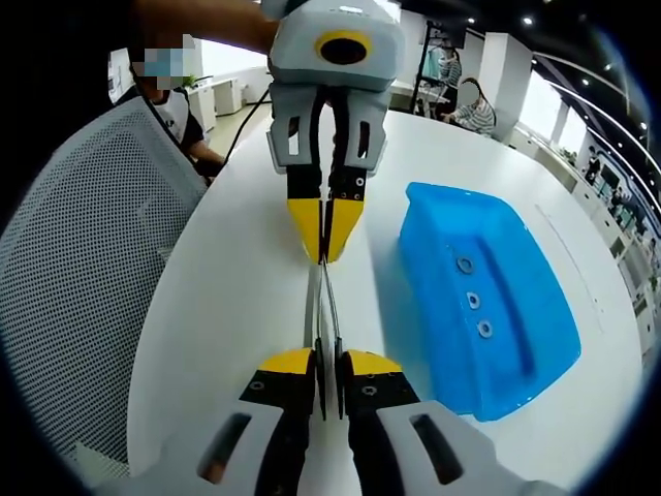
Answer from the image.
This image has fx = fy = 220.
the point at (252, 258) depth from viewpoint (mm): 168
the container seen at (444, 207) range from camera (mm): 172
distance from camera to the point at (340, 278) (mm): 161
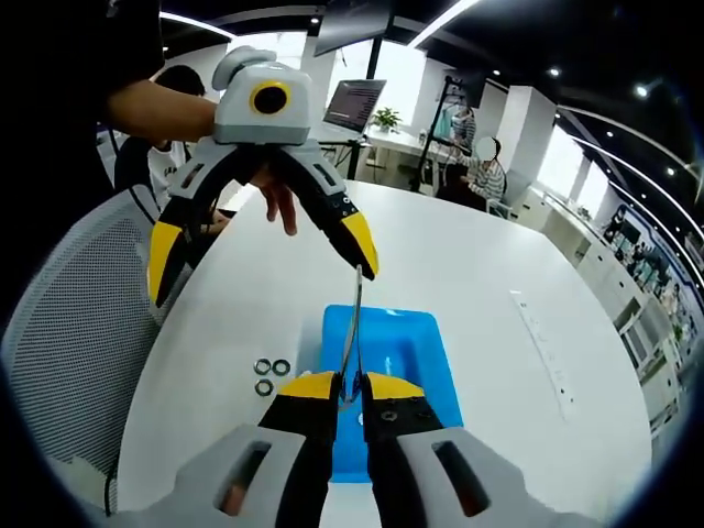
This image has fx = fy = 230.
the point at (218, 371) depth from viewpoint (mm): 198
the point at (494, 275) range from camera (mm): 443
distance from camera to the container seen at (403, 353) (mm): 260
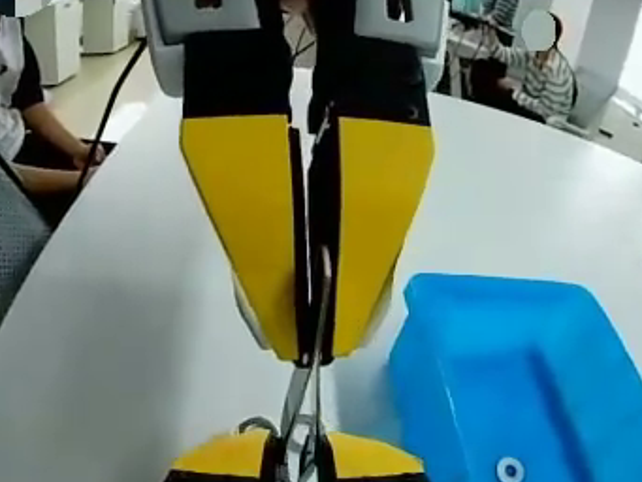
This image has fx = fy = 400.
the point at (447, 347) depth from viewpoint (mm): 200
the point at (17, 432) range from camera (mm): 122
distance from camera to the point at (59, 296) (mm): 187
